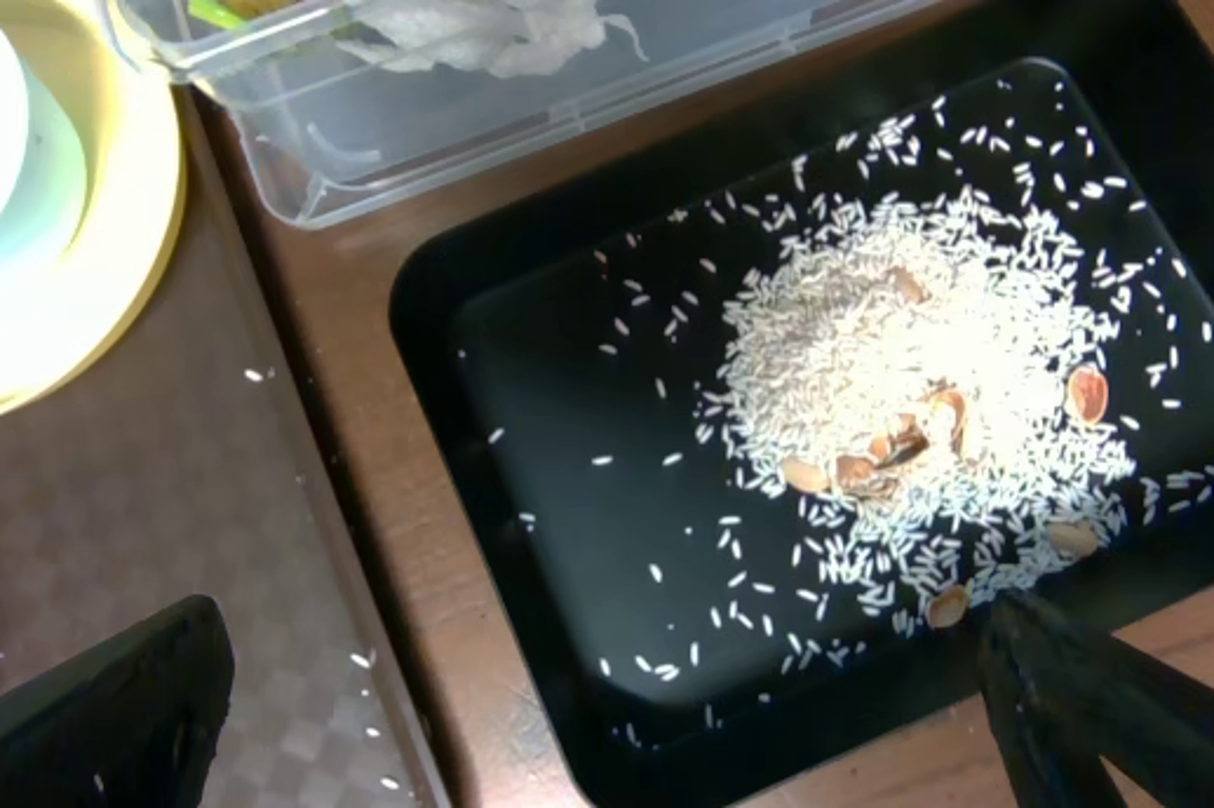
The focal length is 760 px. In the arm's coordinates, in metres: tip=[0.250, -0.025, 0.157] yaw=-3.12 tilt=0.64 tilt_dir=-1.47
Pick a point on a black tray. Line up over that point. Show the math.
Black tray: at (506, 299)
Going straight down, the gripper lands at: (619, 589)
Error right in the picture: about -0.041 m
Error up in the picture: about 0.100 m
Picture right, in the arm's axes = (cos(yaw), sin(yaw)) = (cos(-3.12), sin(-3.12)) = (-1.000, -0.022)
Picture up, in the arm's axes = (-sin(yaw), cos(yaw)) = (0.022, -1.000)
Move = error right * picture right + error up * picture up = -0.041 * (-1.000, -0.022) + 0.100 * (0.022, -1.000) = (0.043, -0.099) m
New position = tip + move = (0.250, -0.025) + (0.043, -0.099) = (0.293, -0.124) m
Distance to move = sqrt(0.043^2 + (-0.099)^2) = 0.108 m
Lined up before moving (within 0.02 m)? 0.108 >= 0.02, so no
